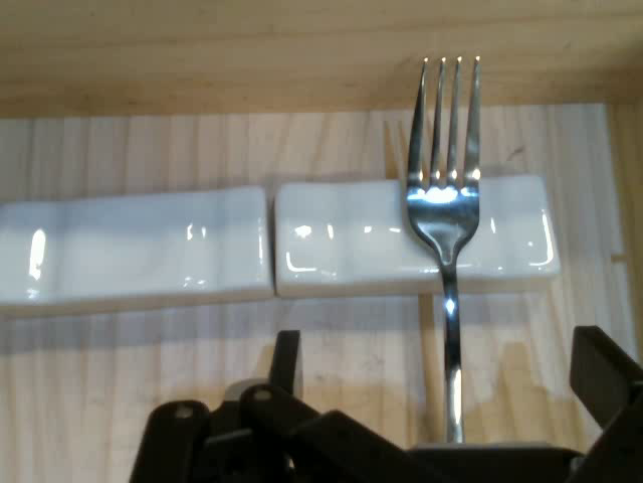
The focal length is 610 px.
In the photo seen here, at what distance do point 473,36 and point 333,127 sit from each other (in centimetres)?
7.3

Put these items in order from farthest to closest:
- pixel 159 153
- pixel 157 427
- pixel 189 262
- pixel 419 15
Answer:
pixel 159 153, pixel 189 262, pixel 419 15, pixel 157 427

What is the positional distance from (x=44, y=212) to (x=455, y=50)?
16.4cm

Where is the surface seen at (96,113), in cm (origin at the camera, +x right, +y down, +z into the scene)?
(-9.4, -5.3, 25.5)

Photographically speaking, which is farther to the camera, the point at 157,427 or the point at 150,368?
the point at 150,368

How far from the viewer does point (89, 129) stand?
259mm

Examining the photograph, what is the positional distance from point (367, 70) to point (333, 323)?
0.098 m

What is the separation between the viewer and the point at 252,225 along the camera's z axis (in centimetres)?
23.2

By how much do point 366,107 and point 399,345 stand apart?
0.099 metres

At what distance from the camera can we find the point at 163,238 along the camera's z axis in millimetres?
231

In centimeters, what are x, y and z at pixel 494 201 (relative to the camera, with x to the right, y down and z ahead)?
(6.6, -1.5, 23.1)

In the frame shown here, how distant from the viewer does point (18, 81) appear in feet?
0.746

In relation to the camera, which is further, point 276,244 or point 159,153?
point 159,153

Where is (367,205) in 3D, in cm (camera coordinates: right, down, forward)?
(1.7, -1.3, 23.2)

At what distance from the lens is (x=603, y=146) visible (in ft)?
0.835

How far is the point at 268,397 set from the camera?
12.7cm

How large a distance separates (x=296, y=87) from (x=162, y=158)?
0.066 meters

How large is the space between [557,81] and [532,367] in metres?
0.111

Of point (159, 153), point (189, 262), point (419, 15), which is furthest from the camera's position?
point (159, 153)

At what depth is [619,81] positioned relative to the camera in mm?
239

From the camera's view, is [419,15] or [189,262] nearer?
[419,15]

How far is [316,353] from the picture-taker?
238 millimetres

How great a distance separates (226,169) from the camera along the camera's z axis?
0.837ft
